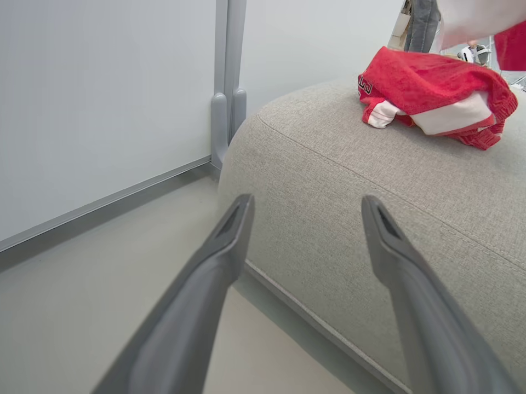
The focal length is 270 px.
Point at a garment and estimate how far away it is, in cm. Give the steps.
Pixel: (430, 91)
Endpoints: (357, 81), (513, 113)
Size in the image = sqrt((513 - 357)^2 + (113 - 81)^2) = 159 px
Actual size: about 18.3 cm
Distance from the camera = focal length * actual size / size in the image = 270 * 18.3 / 159 = 31.1 cm
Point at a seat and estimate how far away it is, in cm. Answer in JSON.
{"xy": [442, 208], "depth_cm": 26.0}
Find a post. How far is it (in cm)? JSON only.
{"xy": [228, 82], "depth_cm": 61.4}
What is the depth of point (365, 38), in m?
1.058
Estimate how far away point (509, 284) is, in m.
0.229
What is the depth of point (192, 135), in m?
0.602
